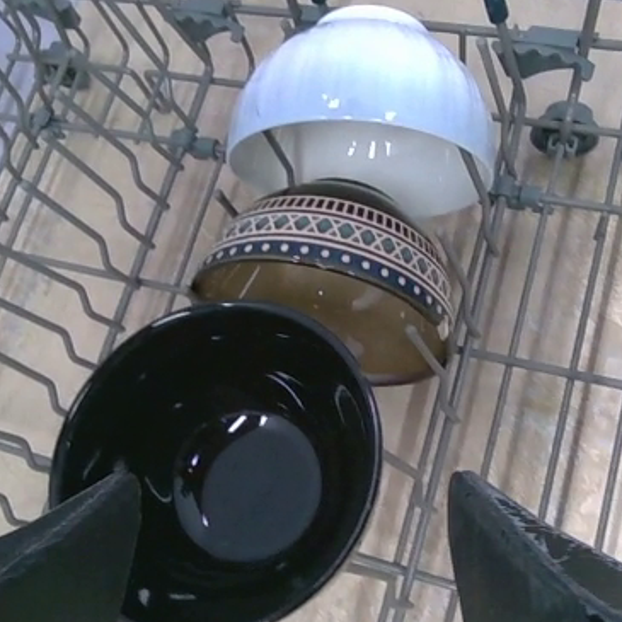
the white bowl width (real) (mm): 102
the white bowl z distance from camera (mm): 245
